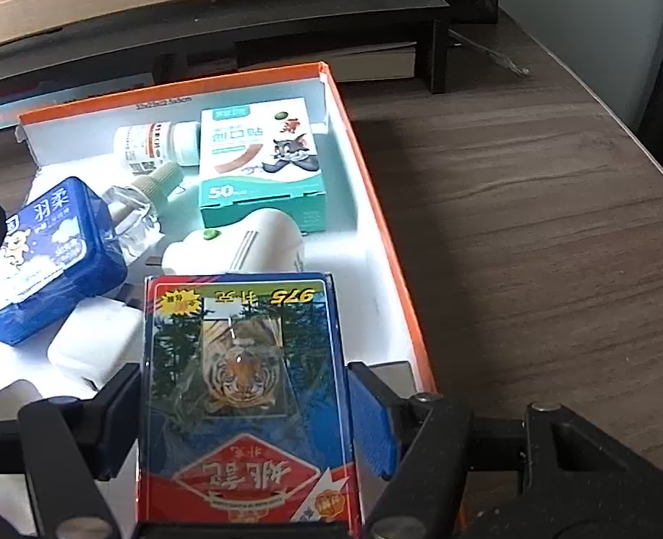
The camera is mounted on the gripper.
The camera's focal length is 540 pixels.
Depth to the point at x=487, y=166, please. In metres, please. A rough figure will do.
0.35 metres.
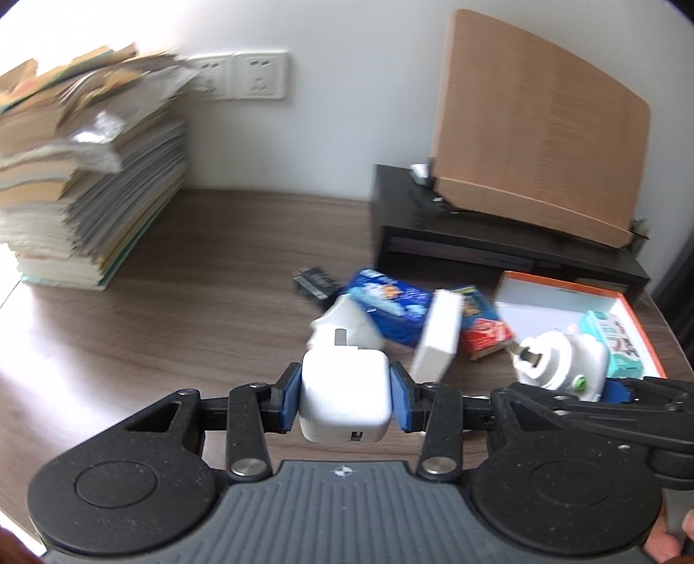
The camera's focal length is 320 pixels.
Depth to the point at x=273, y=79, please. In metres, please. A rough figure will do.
0.41 metres.
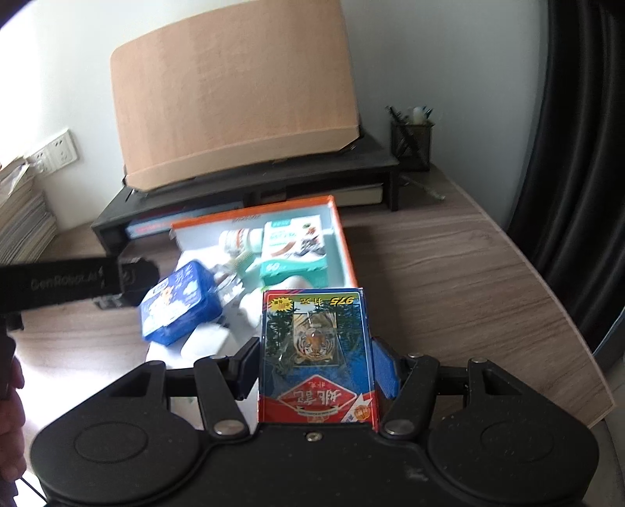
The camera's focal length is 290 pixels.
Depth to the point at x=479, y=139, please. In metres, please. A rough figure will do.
0.56 metres.
